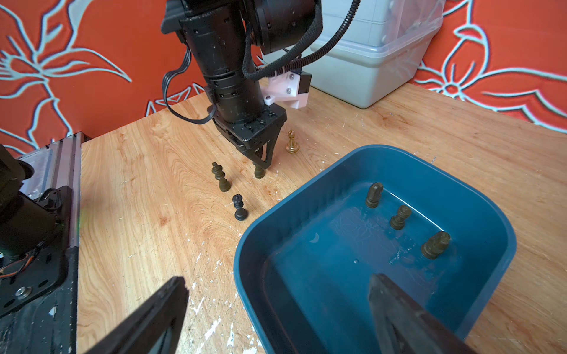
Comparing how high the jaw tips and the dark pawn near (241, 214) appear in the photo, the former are lower.
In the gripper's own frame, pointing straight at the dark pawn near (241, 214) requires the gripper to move down.
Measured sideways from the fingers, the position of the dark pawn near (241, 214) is 5.5 centimeters left.
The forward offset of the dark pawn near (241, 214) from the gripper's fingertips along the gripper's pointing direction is 17.2 centimeters.
